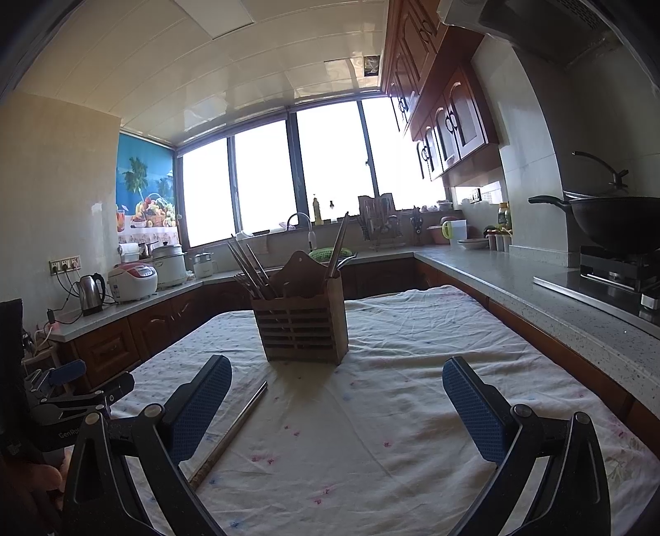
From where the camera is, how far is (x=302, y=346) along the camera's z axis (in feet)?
1.348

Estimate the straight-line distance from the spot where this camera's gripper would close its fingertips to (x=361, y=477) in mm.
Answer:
140

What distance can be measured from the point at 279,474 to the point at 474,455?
0.178 meters

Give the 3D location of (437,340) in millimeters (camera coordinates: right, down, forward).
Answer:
(178, 100, 411)

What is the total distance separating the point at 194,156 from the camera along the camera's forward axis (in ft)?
7.208

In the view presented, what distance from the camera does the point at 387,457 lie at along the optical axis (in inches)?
7.53

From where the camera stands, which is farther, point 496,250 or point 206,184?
point 206,184

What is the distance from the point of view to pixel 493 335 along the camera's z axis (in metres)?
0.375

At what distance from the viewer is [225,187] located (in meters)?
2.233

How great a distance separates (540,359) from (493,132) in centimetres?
91.5

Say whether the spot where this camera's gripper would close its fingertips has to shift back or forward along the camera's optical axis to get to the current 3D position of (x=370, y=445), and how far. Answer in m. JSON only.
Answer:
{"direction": "forward", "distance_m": 0.083}

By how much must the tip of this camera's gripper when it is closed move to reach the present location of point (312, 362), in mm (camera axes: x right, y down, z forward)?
(-40, 97, 284)

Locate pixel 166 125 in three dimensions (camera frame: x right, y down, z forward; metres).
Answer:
(-1.612, -1.497, 1.666)

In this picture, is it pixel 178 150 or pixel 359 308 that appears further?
pixel 178 150

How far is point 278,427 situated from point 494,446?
0.257 m

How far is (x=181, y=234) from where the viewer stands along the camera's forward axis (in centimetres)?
229.1

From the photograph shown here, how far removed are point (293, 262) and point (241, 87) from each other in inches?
79.03

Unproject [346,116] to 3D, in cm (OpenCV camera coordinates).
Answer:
(10.5, -154.9, 199.7)

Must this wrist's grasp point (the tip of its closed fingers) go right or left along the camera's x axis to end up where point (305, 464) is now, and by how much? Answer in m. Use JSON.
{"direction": "left", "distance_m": 0.030}

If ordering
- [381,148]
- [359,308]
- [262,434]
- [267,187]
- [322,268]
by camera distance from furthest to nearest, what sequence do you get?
[267,187] → [381,148] → [359,308] → [322,268] → [262,434]

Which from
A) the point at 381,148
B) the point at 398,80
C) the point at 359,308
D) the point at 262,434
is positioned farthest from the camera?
the point at 381,148

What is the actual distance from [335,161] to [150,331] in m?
1.949

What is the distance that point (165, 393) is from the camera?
32.5 centimetres

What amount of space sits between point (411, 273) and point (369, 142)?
1333 mm

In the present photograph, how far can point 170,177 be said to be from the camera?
2109 millimetres

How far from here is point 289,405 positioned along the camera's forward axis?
29.6cm

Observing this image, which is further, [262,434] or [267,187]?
[267,187]
